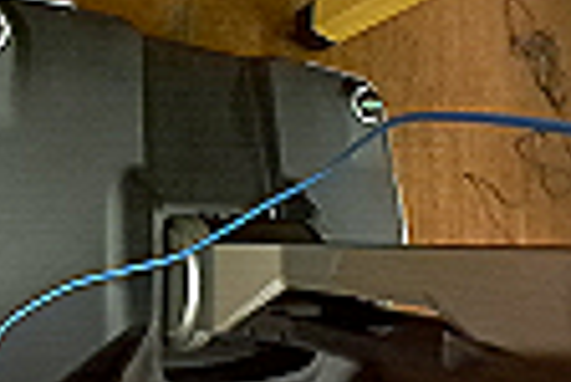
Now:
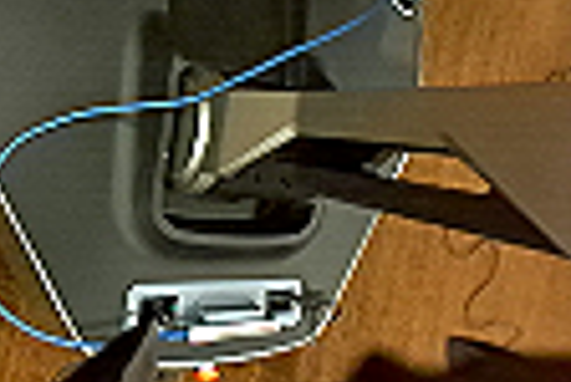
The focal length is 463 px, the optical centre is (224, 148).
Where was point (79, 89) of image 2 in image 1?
[64, 258]
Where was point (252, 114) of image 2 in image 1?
[240, 268]
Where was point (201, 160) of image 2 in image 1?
[195, 317]
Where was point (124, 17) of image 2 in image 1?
[103, 178]
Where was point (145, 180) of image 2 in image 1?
[141, 342]
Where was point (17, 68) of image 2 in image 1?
[1, 248]
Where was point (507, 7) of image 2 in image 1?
[461, 87]
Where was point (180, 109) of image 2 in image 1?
[168, 267]
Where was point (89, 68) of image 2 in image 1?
[72, 234]
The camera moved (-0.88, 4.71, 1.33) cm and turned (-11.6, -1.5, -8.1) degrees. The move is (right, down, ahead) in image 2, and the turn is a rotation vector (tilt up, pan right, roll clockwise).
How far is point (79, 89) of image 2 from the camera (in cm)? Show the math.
Match in image 1: (64, 258)
Lens distortion: small
Without the rotation = (64, 258) rotated by (11.6, 1.5, 8.1) degrees = (74, 140)
Shift in y = 140 − 89 = 51 px
Pixels from centre = 140 − 148 = -8 px
Depth = (focal length × move down − pixels from centre × move ahead) / shift = (463 × 4.71 − (-8) × 1.33) / 51 = (2180.73 − (-10.64)) / 51 = 2191.37 / 51 = 43.0 cm
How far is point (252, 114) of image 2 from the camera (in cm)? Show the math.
Match in image 1: (240, 268)
Lens distortion: small
Without the rotation = (240, 268) rotated by (11.6, 1.5, 8.1) degrees = (241, 174)
Shift in y = 174 − 114 = 60 px
Pixels from centre = 174 − 148 = 26 px
Depth = (focal length × move down − pixels from centre × move ahead) / shift = (463 × 4.71 − 26 × 1.33) / 60 = (2180.73 − 34.58) / 60 = 2146.15 / 60 = 35.8 cm
